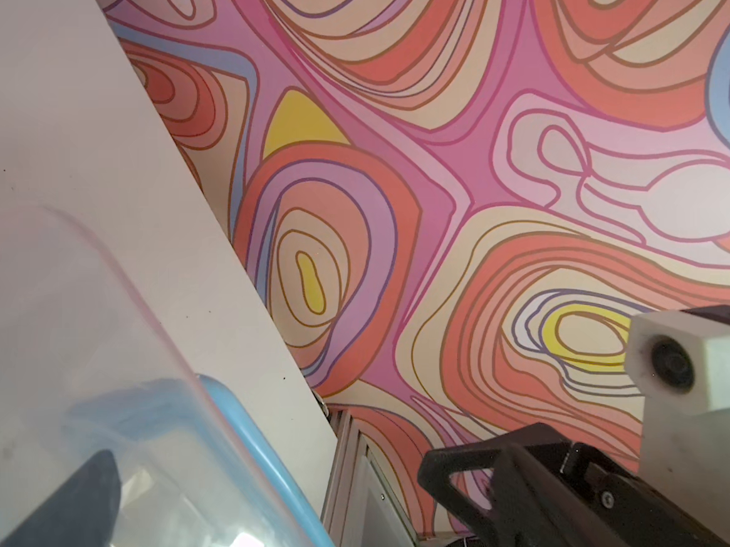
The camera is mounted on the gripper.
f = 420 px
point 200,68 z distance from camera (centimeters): 49.2
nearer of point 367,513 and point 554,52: point 554,52
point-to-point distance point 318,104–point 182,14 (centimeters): 20.0
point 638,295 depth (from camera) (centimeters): 54.4
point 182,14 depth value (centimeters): 46.7
